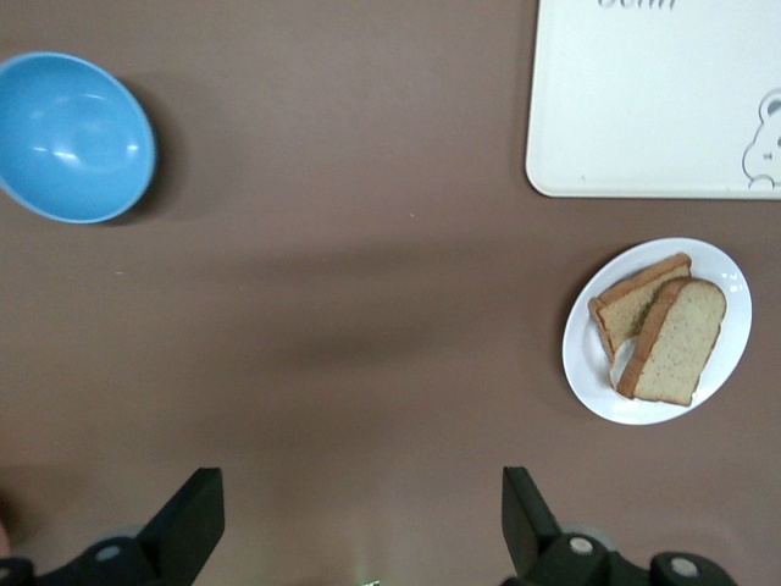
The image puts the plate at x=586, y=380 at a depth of 53.5 cm.
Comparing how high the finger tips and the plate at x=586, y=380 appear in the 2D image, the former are lower.
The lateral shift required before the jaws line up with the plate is 22.8 cm to the right.
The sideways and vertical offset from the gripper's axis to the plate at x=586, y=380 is 22.8 cm to the right and 6.3 cm down.
